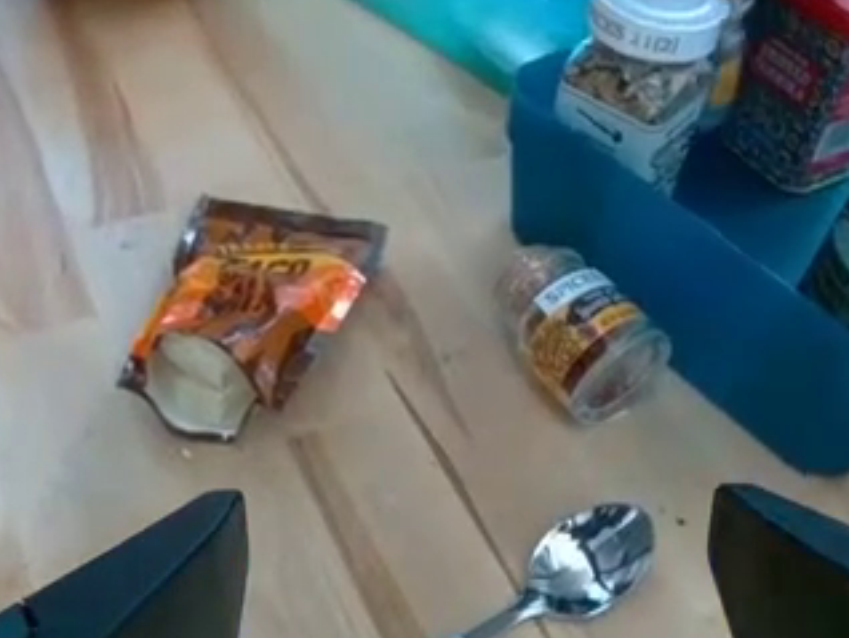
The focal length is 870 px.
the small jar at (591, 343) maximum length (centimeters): 6.5
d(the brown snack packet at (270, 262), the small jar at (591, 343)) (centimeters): 12.5
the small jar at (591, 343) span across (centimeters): 3.9
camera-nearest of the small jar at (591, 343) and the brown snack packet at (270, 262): small jar
